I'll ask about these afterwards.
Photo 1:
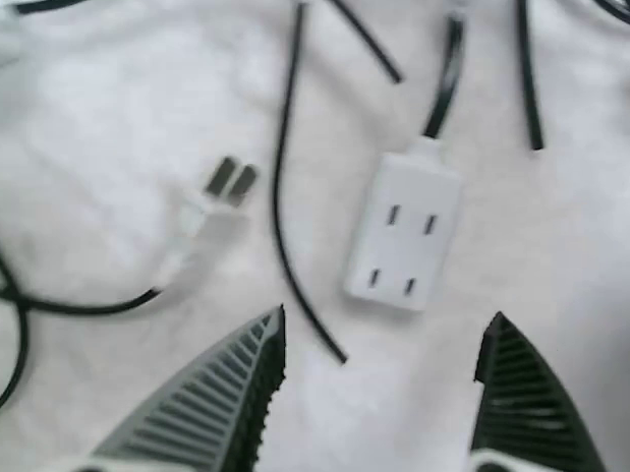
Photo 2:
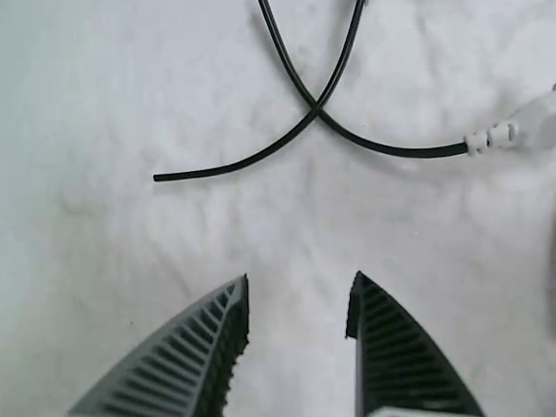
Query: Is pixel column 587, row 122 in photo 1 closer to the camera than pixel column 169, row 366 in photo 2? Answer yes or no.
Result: No
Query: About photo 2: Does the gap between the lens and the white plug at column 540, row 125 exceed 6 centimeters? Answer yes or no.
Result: Yes
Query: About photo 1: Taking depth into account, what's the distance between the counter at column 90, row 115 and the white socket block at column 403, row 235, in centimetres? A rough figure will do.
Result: 11 centimeters
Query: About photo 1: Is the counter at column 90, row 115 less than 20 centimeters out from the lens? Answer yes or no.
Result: Yes
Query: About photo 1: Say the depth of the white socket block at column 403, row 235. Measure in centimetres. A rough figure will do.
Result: 16 centimeters
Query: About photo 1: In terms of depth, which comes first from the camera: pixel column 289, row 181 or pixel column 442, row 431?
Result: Pixel column 289, row 181
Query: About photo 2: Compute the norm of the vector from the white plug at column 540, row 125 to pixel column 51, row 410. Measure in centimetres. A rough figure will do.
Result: 21 centimeters
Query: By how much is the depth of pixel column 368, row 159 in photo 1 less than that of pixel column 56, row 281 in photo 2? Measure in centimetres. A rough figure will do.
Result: 2 centimeters
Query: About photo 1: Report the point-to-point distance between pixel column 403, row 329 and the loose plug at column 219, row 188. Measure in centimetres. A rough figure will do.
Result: 8 centimeters
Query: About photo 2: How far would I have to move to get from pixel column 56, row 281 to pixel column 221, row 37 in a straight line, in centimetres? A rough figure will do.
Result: 12 centimeters
